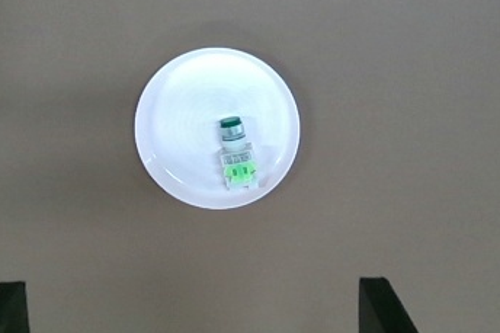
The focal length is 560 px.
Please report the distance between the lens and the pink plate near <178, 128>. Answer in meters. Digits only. 0.641
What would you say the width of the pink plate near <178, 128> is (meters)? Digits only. 0.186
